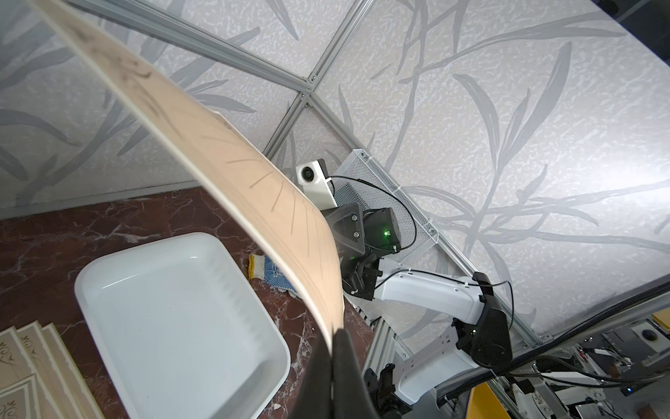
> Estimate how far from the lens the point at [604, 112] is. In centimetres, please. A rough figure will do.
approximately 54 centimetres
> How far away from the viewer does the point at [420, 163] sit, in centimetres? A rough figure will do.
approximately 74 centimetres
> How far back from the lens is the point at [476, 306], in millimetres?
approximately 391 millimetres
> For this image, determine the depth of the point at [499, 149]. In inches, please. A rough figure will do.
approximately 25 inches
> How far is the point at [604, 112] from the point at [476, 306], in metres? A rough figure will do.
approximately 0.56 metres
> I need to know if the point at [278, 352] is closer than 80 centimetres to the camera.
yes
